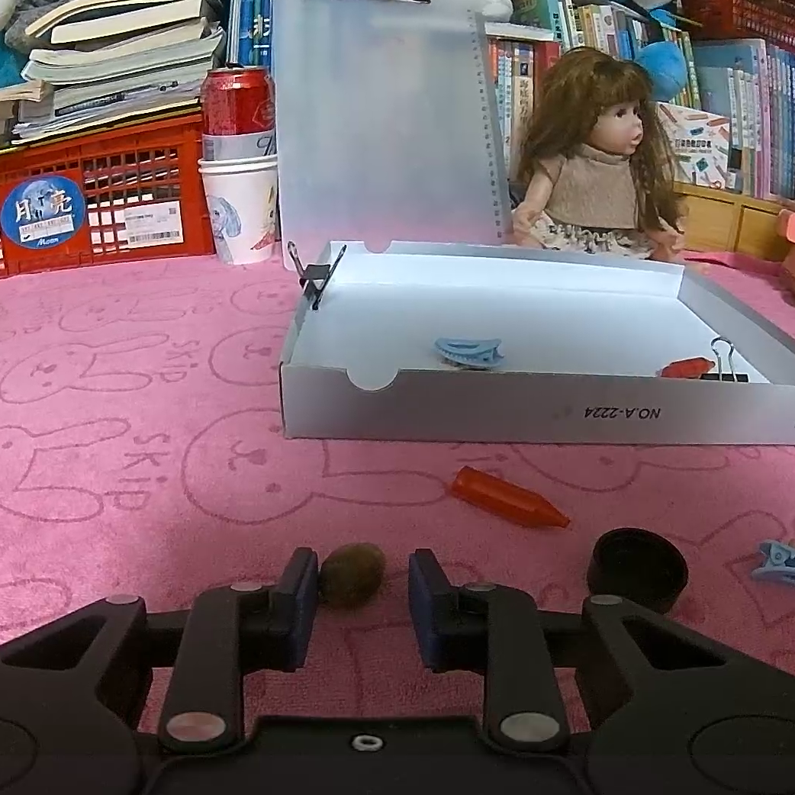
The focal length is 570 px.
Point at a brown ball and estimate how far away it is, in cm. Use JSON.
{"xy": [351, 575], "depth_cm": 16.5}
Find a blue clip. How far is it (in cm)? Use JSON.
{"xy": [477, 355], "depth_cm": 29.7}
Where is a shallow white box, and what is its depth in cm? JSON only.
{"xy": [588, 330], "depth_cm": 35.3}
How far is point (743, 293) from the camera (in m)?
0.493
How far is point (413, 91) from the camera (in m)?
0.491
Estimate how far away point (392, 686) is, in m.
0.144
